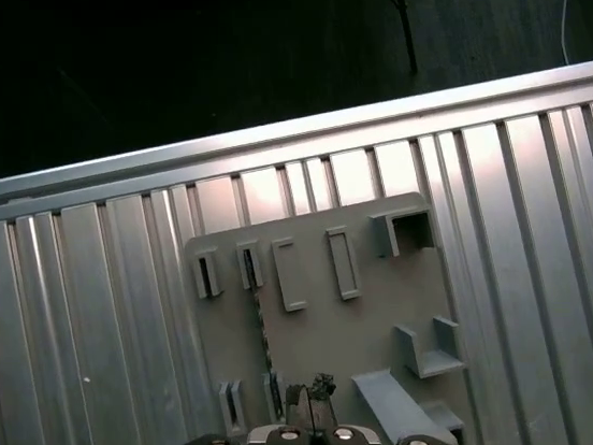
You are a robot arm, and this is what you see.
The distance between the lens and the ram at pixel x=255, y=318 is 14.0 in.
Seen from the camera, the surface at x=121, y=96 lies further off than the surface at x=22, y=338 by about 32.7 in.
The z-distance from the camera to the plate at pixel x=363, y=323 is 14.2 in.
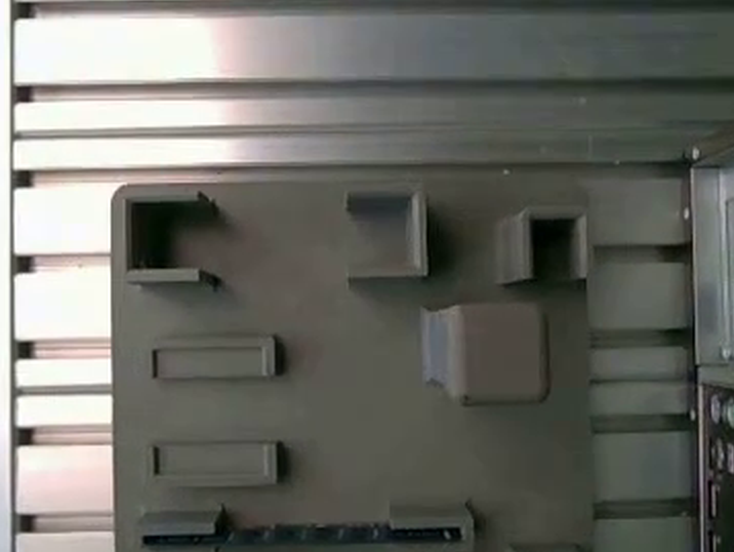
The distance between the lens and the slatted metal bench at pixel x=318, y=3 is 15.2 in.
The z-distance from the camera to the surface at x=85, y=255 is 14.9 in.
